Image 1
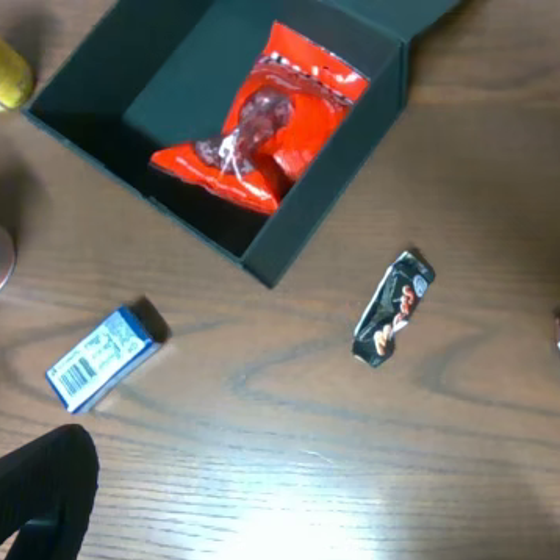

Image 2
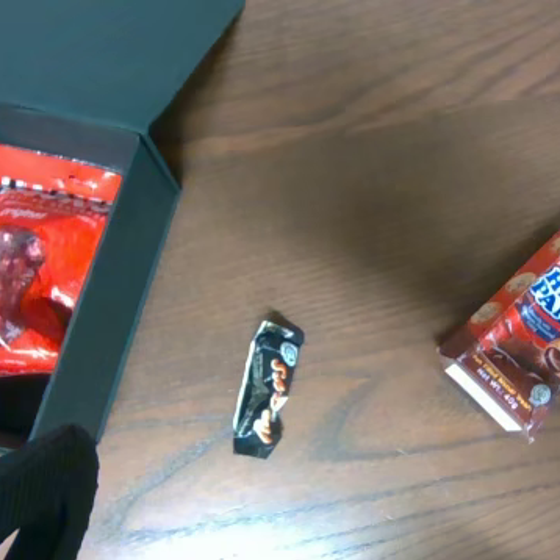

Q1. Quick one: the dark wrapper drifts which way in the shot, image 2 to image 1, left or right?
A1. right

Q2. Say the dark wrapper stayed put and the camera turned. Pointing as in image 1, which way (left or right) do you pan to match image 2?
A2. right

